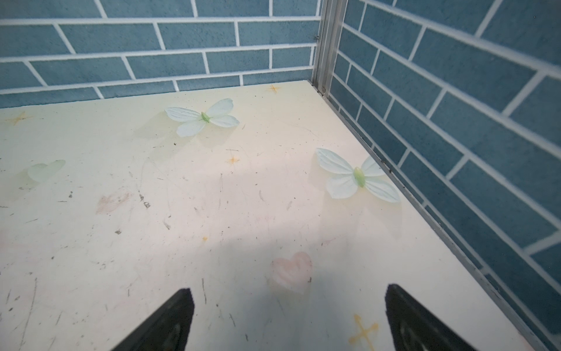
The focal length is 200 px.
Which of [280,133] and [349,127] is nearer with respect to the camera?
[280,133]

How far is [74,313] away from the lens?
0.478ft

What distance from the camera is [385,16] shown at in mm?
301

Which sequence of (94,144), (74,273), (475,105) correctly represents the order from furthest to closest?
1. (94,144)
2. (475,105)
3. (74,273)

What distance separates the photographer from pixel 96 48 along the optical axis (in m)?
0.308

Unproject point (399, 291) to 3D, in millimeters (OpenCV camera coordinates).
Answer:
(50, 44, 86)

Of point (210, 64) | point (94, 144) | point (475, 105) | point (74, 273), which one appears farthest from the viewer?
point (210, 64)

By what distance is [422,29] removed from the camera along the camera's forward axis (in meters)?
0.256

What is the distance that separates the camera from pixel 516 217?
0.650ft

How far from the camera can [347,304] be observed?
16.3 centimetres

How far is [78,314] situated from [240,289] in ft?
0.388

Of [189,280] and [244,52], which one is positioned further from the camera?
[244,52]

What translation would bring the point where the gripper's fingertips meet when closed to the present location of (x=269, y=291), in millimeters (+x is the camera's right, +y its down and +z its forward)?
(-12, 34, 69)

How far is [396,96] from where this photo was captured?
312mm

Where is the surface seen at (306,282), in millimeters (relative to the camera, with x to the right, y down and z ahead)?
(20, 81, 171)

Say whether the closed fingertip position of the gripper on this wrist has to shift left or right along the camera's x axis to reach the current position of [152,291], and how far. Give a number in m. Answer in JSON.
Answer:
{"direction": "left", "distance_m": 0.105}

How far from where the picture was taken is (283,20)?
34.7 cm

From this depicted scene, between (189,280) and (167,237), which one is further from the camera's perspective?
(167,237)

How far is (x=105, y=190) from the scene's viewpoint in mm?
216

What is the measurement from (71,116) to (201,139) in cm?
20.4

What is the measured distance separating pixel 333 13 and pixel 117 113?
0.401 meters

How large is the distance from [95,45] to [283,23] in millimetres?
303

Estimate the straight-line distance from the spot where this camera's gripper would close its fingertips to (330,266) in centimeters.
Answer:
9.8

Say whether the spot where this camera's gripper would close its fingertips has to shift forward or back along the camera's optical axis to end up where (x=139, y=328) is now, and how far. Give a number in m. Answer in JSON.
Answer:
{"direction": "back", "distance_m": 0.025}

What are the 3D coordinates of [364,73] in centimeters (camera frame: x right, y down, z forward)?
(15.0, -18.7, 36.6)

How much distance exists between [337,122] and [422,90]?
12.0 centimetres

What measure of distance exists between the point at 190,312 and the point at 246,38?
1.284 ft
